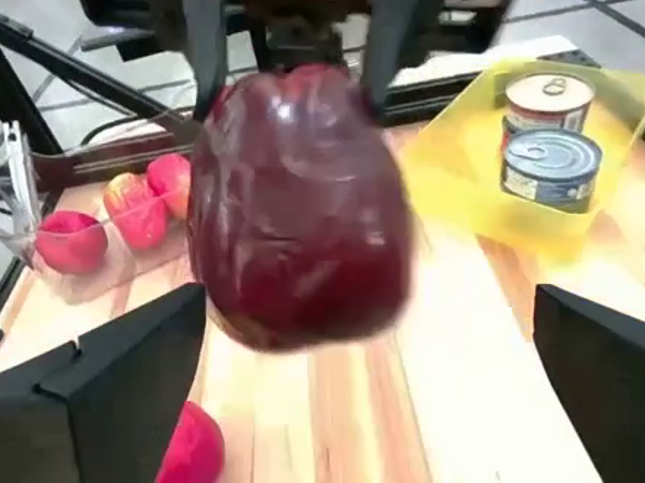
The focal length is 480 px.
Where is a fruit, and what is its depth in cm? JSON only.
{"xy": [296, 227], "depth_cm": 11.3}
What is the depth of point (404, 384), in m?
0.367
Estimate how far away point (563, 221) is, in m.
0.393
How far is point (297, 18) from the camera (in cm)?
22.0
